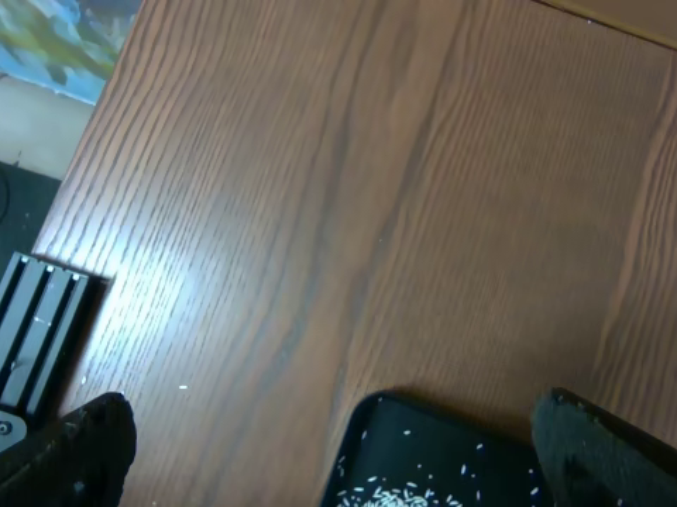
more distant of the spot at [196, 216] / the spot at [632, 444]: The spot at [196, 216].
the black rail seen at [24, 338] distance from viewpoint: 12.7 in.
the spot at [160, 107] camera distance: 14.8 in.
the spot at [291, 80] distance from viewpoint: 15.1 in.
